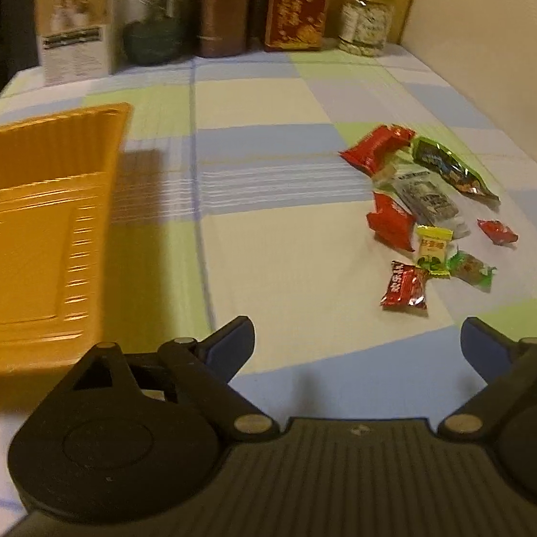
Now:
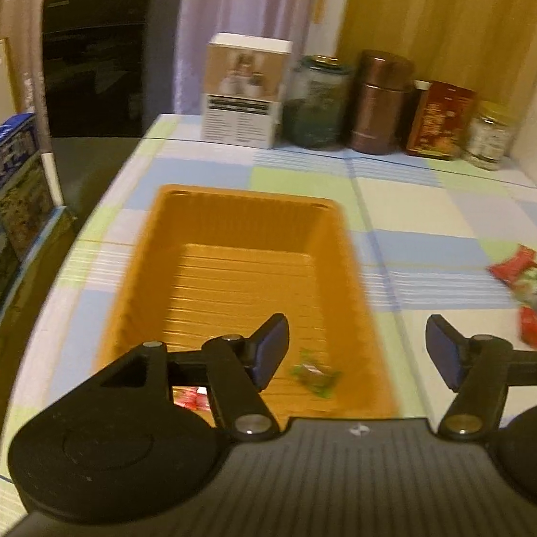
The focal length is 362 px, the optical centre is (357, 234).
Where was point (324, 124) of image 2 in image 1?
[162, 36]
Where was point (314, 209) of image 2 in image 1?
[103, 117]
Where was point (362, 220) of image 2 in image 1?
[185, 123]
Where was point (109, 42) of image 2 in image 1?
out of view
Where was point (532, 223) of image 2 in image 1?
[418, 104]
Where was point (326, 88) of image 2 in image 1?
out of view
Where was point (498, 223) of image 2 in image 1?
[368, 106]
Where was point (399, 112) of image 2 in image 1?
[247, 6]
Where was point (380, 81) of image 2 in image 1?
out of view
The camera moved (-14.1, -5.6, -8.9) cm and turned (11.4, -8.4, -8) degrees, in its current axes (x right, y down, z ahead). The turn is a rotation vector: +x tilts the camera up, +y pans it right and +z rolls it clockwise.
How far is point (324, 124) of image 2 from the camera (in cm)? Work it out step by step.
In image 1: (162, 36)
Lens distortion: too large to triangulate
Depth by eye ≈ 64.6 cm
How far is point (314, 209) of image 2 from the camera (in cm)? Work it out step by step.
In image 1: (103, 117)
Lens distortion: too large to triangulate
Depth by eye ≈ 41.6 cm
